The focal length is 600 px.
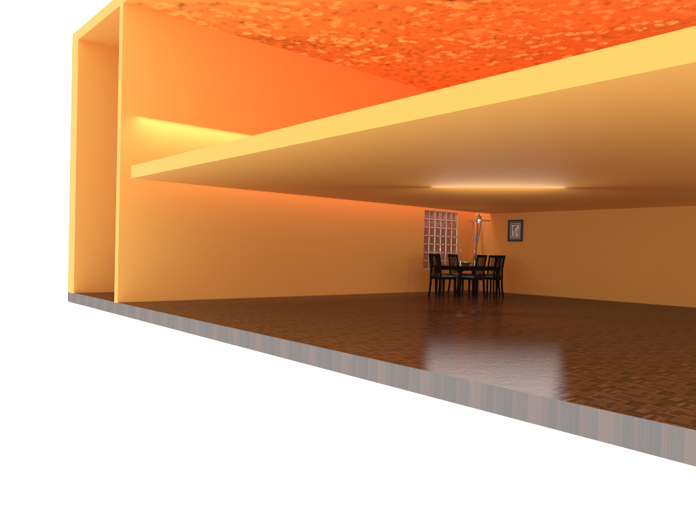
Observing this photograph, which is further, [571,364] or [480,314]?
[480,314]

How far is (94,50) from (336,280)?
224 inches

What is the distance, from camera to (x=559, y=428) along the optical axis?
10.9 feet

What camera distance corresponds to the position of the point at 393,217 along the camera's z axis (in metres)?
12.0

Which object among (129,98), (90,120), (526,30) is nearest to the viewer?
(129,98)

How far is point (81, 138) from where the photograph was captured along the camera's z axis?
10.0 m

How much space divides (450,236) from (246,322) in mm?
7535

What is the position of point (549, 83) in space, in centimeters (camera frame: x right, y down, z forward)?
(113, -100, 339)

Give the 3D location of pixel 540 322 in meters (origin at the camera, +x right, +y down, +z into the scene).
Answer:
(2.32, 0.74, 7.24)

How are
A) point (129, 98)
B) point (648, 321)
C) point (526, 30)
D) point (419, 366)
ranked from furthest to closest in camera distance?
point (526, 30), point (129, 98), point (648, 321), point (419, 366)

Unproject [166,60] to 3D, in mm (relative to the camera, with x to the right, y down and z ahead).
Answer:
(-2663, -2952, 8860)

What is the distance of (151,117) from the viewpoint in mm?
8728

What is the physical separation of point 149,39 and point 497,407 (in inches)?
295

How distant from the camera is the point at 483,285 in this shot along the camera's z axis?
1130 centimetres

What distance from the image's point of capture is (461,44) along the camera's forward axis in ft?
32.0

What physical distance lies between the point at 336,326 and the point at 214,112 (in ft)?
15.4

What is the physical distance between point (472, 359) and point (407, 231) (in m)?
7.80

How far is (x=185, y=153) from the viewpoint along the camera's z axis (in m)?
6.89

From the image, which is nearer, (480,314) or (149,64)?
(480,314)

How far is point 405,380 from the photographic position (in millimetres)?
4215

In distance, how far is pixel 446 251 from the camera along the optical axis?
42.9ft

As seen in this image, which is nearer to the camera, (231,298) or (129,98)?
(129,98)

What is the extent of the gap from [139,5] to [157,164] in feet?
8.76
